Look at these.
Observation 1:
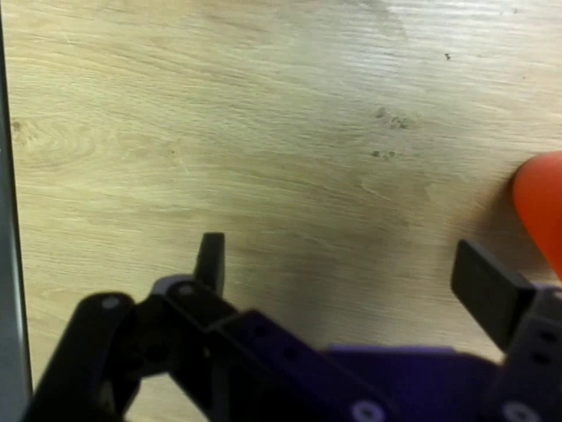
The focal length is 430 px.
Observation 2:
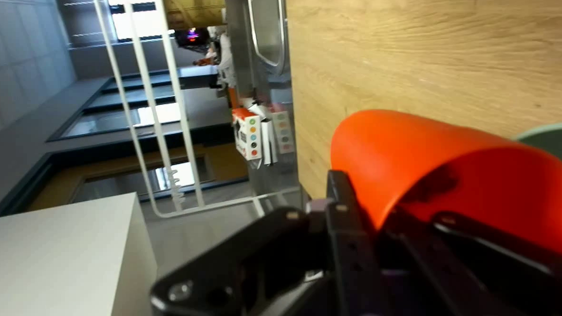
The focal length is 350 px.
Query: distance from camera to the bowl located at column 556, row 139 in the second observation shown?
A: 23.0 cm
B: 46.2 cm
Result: A: 23.0 cm
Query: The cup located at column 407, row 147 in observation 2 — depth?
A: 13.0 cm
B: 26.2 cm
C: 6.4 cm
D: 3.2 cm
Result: A: 13.0 cm
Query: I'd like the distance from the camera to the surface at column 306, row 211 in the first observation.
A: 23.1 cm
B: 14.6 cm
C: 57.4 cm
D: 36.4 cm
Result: D: 36.4 cm
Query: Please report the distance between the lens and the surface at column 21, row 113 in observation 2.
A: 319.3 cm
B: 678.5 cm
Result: A: 319.3 cm
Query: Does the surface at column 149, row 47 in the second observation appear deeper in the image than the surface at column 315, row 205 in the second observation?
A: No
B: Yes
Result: B: Yes
